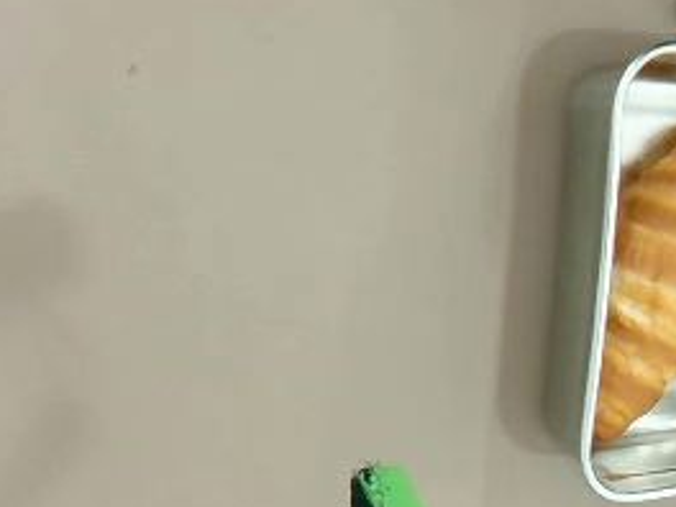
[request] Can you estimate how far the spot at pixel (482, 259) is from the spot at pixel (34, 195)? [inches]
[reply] Just about 7.4 inches.
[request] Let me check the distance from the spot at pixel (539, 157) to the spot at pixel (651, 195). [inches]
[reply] Estimated: 2.1 inches.
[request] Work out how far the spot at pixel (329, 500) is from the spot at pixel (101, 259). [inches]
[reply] Around 5.7 inches.
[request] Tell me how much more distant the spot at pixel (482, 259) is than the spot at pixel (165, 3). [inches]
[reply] About 2.2 inches further away.
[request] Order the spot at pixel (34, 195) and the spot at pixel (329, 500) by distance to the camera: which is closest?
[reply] The spot at pixel (34, 195), it seems.
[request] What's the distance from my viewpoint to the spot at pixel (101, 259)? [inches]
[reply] 13.9 inches, roughly.
